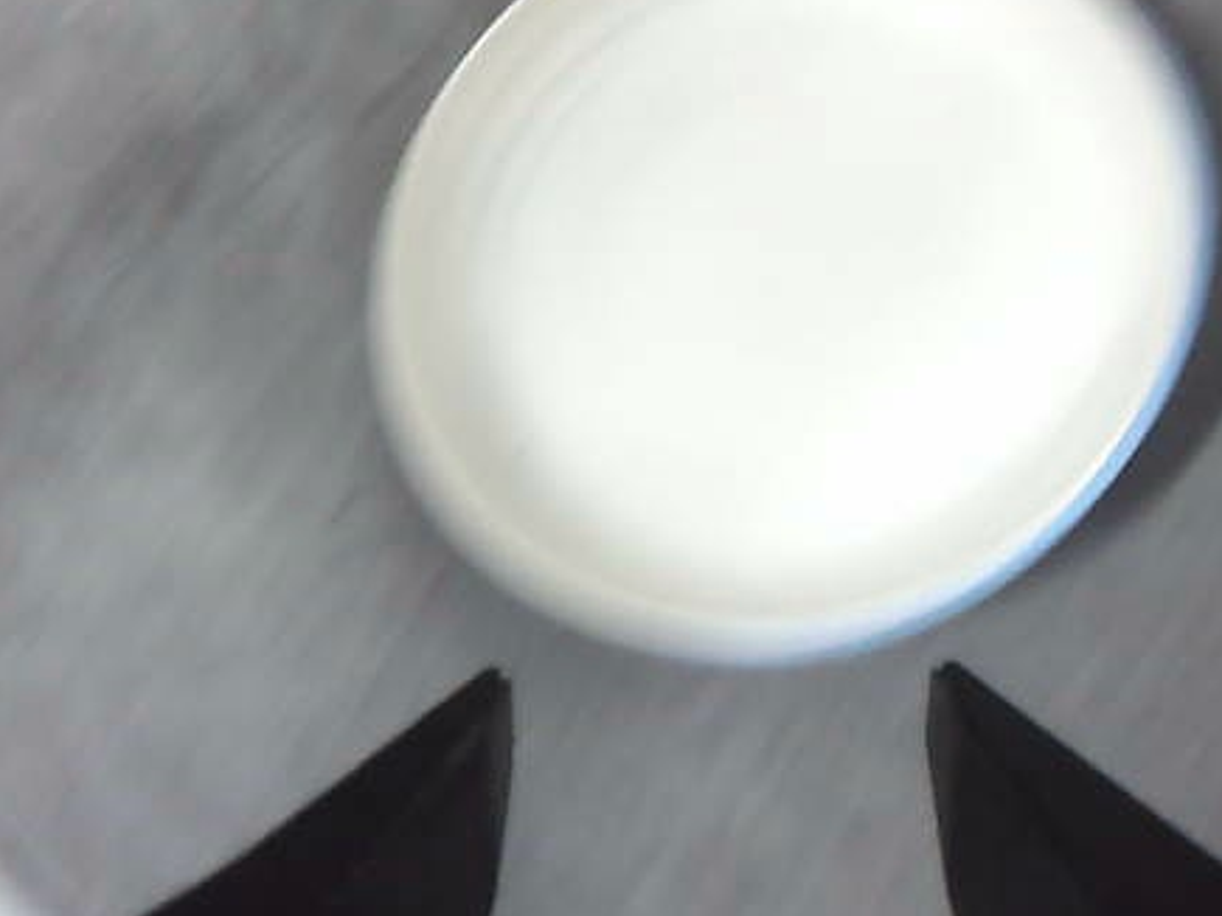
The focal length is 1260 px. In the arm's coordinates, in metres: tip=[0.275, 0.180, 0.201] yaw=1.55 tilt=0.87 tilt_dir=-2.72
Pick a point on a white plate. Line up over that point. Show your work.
White plate: at (787, 276)
Where the gripper would land: (1080, 834)
Offset right in the image ≈ -0.057 m
Offset up in the image ≈ 0.136 m
Image right, in the arm's axes = (cos(yaw), sin(yaw)) = (cos(1.55), sin(1.55)) = (0.021, 1.000)
Image up, in the arm's axes = (-sin(yaw), cos(yaw)) = (-1.000, 0.021)
Move = offset right × image right + offset up × image up = -0.057 × (0.021, 1.000) + 0.136 × (-1.000, 0.021) = (-0.137, -0.054) m
Goal = tip + move = (0.275, 0.180) + (-0.137, -0.054) = (0.138, 0.126) m
Distance to move = √((-0.137)² + (-0.054)²) = 0.147 m
Lined up already (within 0.02 m)? 0.147 ≥ 0.02, so no
